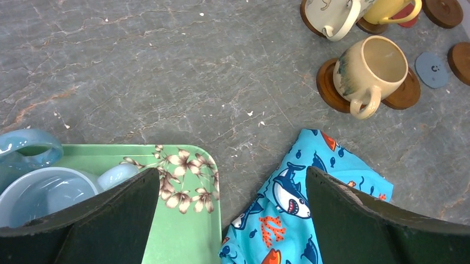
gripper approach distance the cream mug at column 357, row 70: 24cm.
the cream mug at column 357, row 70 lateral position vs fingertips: Right: 19cm.
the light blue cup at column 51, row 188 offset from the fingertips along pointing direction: 7cm.
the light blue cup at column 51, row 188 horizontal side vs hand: Left.
